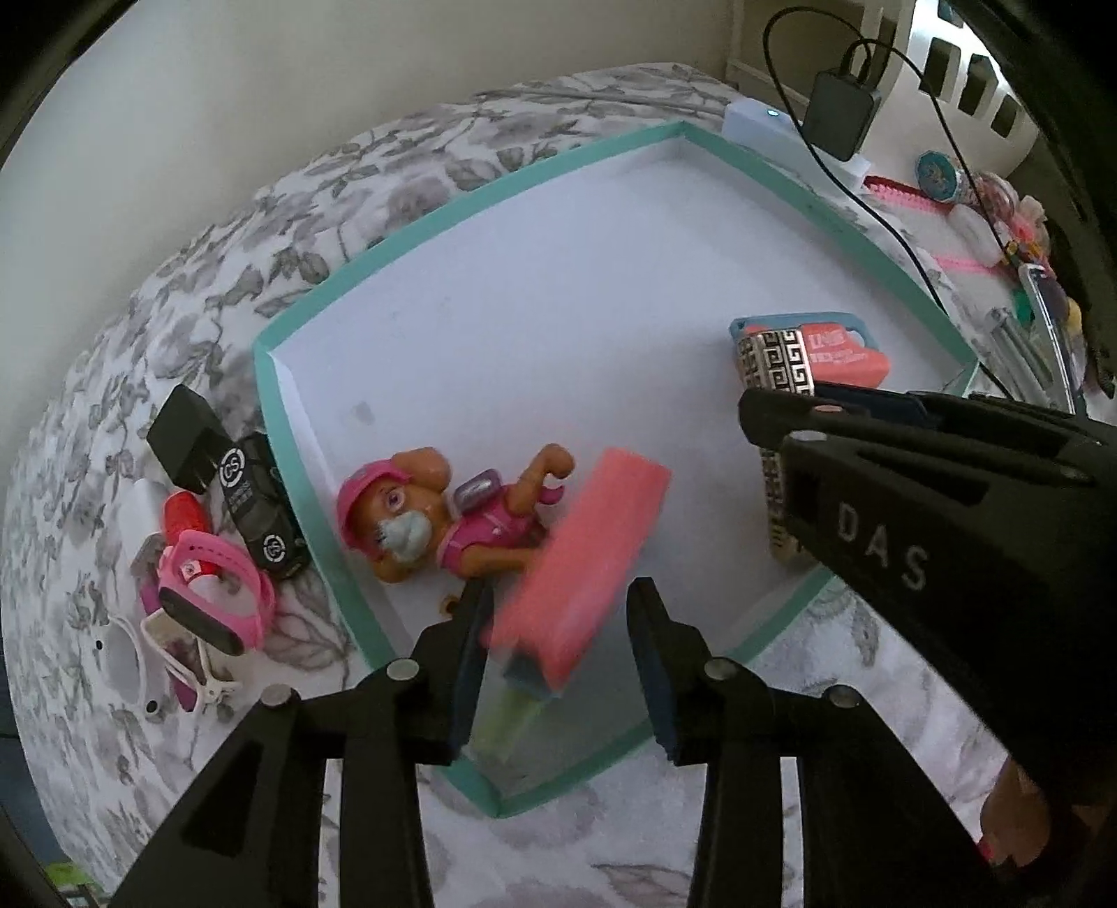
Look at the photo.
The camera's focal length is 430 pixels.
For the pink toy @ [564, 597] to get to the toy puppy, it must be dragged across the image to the left.
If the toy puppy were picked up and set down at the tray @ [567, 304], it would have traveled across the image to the right.
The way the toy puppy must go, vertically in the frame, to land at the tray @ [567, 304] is up.
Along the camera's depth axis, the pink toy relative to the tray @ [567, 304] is closer.
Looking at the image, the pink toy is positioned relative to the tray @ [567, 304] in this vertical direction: down.
